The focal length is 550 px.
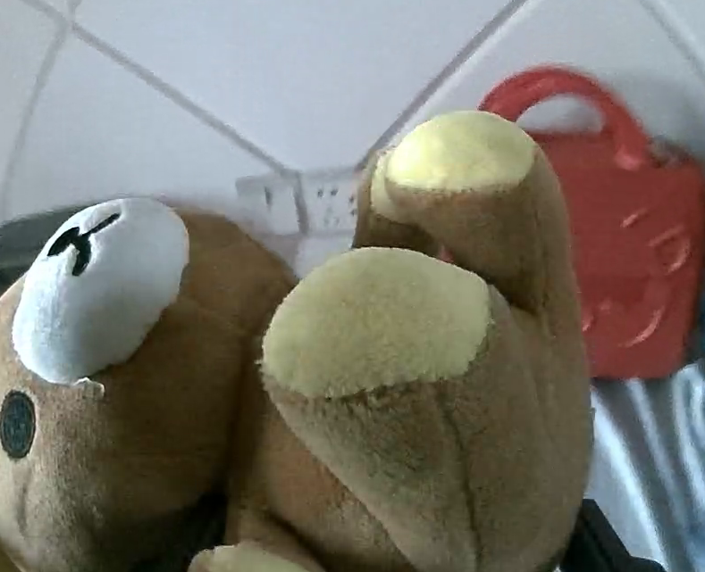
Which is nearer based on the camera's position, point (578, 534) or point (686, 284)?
point (578, 534)

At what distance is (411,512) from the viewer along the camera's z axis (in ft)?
0.237

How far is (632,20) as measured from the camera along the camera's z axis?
501mm

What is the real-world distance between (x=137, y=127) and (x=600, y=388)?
62.5 cm

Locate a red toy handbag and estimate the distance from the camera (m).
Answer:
(626, 250), 0.442 m

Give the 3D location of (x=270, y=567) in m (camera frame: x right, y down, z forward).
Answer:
(-0.013, 0.043, 0.076)

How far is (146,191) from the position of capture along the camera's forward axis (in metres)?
0.693

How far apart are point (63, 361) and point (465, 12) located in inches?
21.43

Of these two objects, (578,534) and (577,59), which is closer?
(578,534)

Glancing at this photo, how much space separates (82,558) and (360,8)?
0.564m

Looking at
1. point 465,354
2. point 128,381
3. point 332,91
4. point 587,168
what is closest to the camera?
point 465,354

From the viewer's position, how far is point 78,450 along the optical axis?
92 millimetres

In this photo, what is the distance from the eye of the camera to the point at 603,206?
1.414 ft

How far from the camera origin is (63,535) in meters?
0.090

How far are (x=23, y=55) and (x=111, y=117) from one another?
6.77 inches

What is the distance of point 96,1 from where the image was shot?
554mm

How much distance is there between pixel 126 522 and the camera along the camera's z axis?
0.091 metres

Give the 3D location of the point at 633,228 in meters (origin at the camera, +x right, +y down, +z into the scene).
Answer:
(0.240, -0.056, 0.431)
